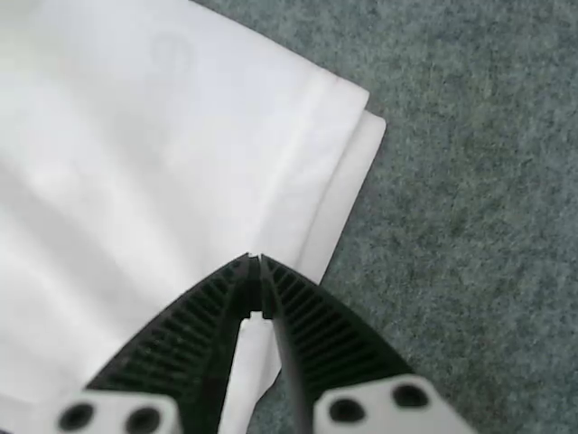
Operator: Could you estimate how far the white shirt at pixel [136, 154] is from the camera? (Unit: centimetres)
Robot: 13.4
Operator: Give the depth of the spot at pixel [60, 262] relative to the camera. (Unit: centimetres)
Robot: 13.1
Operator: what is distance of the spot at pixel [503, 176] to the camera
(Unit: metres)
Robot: 0.156
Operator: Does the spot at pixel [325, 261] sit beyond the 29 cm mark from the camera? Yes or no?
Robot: no
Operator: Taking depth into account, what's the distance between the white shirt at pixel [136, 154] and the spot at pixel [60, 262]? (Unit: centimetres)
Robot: 4.2
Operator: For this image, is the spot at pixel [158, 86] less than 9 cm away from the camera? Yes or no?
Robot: no
